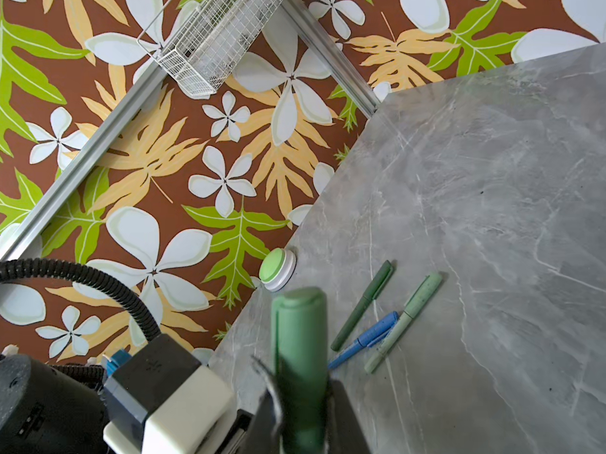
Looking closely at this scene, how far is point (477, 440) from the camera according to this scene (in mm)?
287

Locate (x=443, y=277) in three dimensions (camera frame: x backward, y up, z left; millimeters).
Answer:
(-396, -56, -167)

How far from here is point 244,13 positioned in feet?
1.741

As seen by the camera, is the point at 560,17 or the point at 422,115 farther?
the point at 422,115

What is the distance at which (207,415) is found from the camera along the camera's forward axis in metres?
0.131

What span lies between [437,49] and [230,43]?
0.364m

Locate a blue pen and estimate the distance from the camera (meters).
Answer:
(370,334), 0.417 meters

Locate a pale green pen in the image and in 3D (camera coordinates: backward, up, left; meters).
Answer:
[404, 322], at (-0.393, -0.105, -0.119)

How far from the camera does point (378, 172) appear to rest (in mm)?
619

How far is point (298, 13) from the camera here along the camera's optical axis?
0.704 meters

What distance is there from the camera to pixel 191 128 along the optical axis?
2.202 ft

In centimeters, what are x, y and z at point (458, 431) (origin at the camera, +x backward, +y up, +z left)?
(-30.0, -17.0, -13.8)

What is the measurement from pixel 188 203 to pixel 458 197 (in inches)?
20.29

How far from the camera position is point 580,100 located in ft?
1.268

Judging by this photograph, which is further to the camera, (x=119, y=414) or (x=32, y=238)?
(x=32, y=238)

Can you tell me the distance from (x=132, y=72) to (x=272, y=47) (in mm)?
294

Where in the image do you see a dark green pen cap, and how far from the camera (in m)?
[301,328], 0.082 m

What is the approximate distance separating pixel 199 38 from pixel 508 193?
1.922 feet

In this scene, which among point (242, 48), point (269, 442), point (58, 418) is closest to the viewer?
point (269, 442)

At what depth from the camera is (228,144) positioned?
2.328ft
